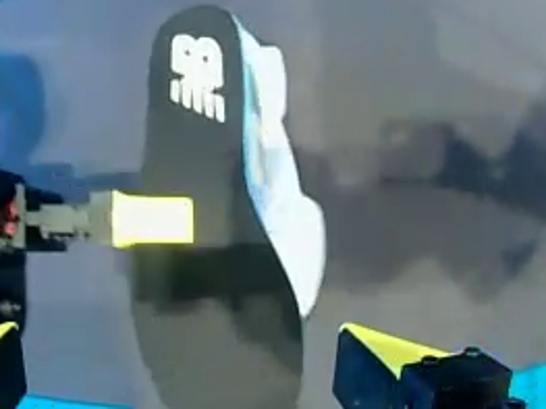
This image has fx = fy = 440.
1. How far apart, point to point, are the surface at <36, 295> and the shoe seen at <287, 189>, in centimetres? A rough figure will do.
~37 cm
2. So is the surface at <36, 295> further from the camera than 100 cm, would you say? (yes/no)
no
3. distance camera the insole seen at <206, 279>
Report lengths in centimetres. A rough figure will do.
~22 cm
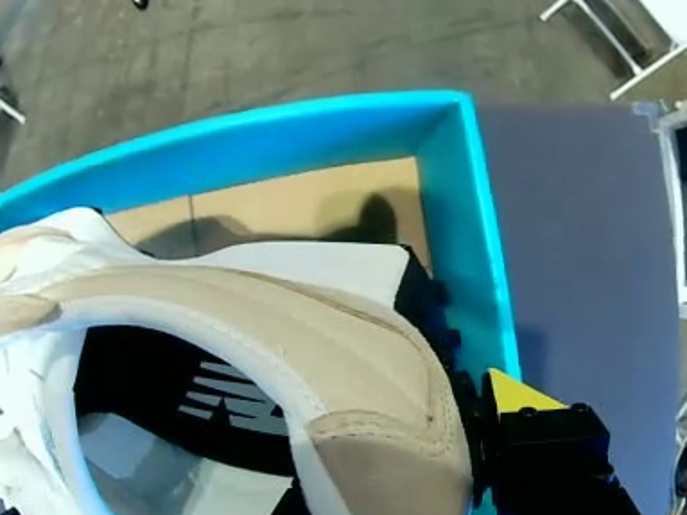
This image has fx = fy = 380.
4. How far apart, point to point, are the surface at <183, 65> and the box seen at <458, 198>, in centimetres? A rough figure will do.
~125 cm
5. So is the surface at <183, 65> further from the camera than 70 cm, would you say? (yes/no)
yes
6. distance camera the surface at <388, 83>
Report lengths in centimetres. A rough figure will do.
~111 cm
